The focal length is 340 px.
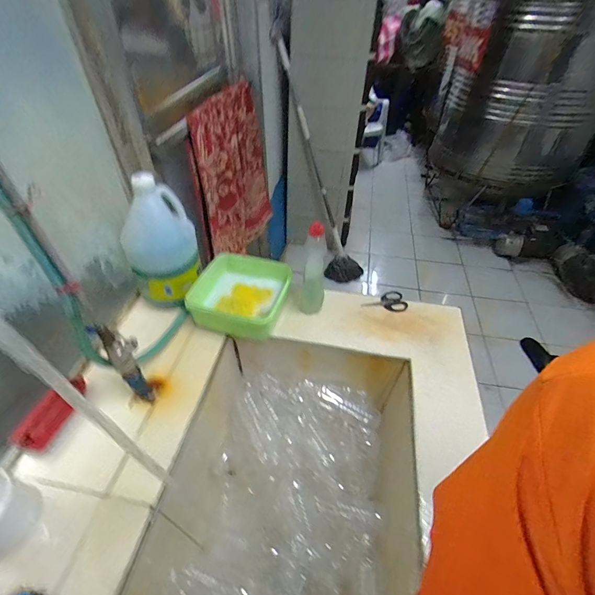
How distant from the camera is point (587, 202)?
7.164 ft

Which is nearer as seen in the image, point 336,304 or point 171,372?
point 171,372

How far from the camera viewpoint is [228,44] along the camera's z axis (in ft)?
4.432

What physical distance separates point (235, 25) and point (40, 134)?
115.7cm

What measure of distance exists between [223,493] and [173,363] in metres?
0.319

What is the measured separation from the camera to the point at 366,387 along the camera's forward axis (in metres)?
0.784

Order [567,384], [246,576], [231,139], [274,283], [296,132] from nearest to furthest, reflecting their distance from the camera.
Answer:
[567,384] → [246,576] → [274,283] → [231,139] → [296,132]

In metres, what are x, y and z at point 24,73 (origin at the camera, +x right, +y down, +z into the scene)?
(-0.408, -0.335, 0.507)

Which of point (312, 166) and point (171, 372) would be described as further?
point (312, 166)

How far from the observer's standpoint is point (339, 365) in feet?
2.536

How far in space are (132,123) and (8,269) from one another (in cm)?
37.6

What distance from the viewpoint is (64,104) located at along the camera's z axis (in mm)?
574

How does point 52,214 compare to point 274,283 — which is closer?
point 52,214

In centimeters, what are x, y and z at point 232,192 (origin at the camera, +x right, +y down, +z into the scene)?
(-23.8, -38.4, 123.6)

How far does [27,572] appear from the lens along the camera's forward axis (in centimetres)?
46.2

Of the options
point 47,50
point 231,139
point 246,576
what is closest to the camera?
point 47,50

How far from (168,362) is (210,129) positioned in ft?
2.497

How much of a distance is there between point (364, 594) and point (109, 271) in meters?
0.782

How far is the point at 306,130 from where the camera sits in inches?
83.96

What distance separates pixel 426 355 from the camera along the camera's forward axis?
72.6cm

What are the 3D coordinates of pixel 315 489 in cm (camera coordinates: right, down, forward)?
(3.8, 41.2, 72.9)

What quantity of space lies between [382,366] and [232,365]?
370mm

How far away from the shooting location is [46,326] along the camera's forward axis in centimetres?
57.7
